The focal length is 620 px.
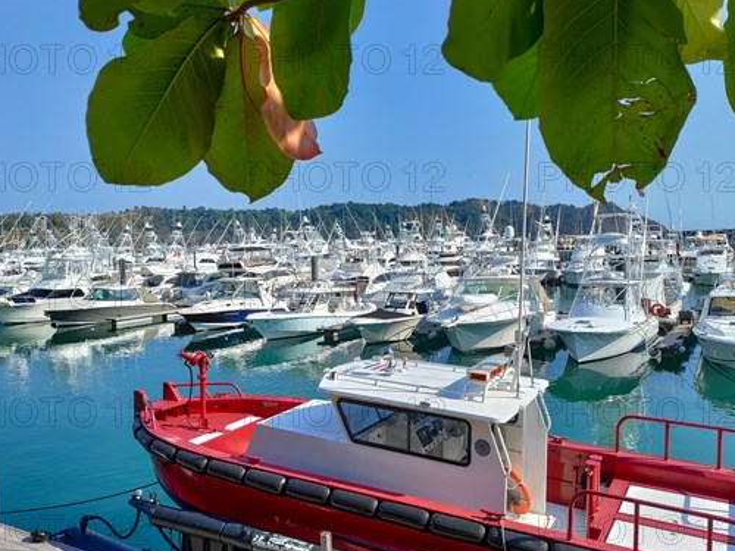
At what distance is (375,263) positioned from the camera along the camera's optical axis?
112 feet

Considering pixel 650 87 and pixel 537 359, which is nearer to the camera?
pixel 650 87

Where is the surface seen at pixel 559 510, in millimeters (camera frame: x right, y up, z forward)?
(2026, -2478, 6549)

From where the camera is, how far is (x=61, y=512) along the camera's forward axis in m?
9.25

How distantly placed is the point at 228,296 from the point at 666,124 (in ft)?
88.1

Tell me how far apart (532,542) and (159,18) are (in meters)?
5.35

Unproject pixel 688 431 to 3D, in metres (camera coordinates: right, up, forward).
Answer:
(6.22, -3.02, 11.89)

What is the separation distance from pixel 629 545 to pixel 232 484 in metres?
3.82

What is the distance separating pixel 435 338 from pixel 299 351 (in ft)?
15.6

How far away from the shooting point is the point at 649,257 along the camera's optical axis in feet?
98.4

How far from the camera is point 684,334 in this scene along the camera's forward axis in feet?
64.7

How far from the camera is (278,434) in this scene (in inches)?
265

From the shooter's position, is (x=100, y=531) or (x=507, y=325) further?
(x=507, y=325)

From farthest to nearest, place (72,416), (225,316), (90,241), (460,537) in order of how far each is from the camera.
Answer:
(90,241) > (225,316) > (72,416) > (460,537)

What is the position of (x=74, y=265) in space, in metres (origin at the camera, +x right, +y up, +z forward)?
(-14.31, 0.52, 30.72)

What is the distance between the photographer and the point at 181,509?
6.76 metres

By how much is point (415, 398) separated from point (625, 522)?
2.26 m

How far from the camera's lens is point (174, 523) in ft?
20.5

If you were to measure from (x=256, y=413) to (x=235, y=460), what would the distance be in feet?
8.42

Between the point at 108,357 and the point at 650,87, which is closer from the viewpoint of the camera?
the point at 650,87

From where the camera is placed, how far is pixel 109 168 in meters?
0.48

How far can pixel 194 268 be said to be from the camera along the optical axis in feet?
129

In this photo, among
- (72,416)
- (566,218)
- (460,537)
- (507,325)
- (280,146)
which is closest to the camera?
(280,146)
